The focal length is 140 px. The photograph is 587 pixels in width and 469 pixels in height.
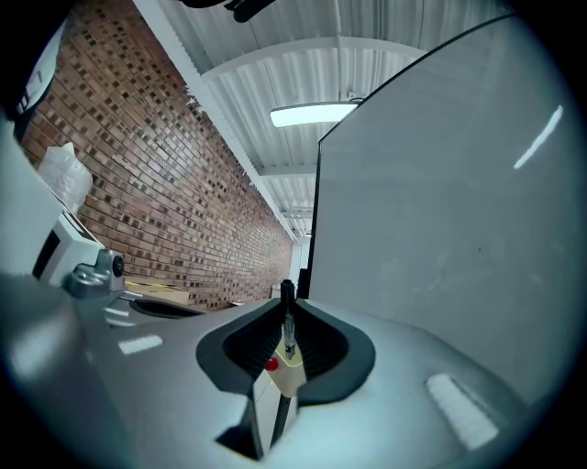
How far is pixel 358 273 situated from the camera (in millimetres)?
268

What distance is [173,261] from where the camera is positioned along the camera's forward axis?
0.96 meters

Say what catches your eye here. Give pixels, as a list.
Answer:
- thin dark marker [289,323]

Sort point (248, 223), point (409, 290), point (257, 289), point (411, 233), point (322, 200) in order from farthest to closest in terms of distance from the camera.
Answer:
point (257, 289) → point (248, 223) → point (322, 200) → point (411, 233) → point (409, 290)

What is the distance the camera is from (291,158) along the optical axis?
7.374 feet

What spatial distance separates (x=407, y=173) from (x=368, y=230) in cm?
14.6

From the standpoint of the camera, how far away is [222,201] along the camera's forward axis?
154.2 centimetres

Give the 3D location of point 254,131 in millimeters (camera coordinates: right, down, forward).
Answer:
(-574, -1493, 1749)

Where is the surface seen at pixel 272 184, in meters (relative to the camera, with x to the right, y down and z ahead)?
(-0.453, -1.056, 2.962)

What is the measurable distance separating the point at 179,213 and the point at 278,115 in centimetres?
130.3

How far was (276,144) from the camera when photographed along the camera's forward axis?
197.5 centimetres

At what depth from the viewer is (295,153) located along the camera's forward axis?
212.0 centimetres

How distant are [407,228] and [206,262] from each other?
1649 millimetres

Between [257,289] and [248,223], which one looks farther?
[257,289]

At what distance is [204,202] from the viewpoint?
4.161 feet

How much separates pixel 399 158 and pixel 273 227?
3135 mm

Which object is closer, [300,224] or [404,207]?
[404,207]

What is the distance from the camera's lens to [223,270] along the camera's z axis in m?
1.62
